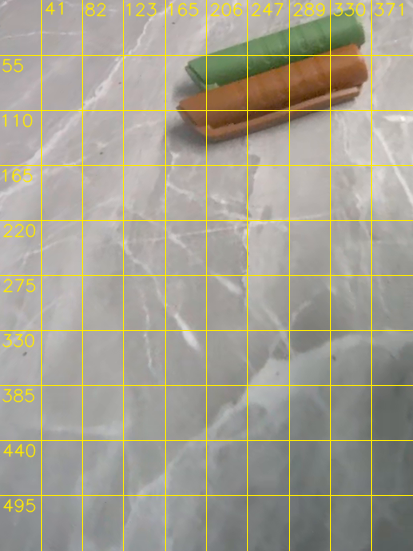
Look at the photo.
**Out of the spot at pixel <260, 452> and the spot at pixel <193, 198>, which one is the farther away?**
spot at pixel <193, 198>

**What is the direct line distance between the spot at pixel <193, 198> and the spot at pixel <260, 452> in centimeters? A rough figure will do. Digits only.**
7

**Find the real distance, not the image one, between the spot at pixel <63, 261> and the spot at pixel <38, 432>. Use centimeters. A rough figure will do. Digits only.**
5

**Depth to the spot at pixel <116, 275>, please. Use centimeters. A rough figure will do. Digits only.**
16

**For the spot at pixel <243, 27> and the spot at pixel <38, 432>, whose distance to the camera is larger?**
spot at pixel <243, 27>

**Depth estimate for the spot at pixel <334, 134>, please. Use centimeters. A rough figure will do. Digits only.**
16

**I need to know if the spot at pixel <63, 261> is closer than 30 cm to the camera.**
yes

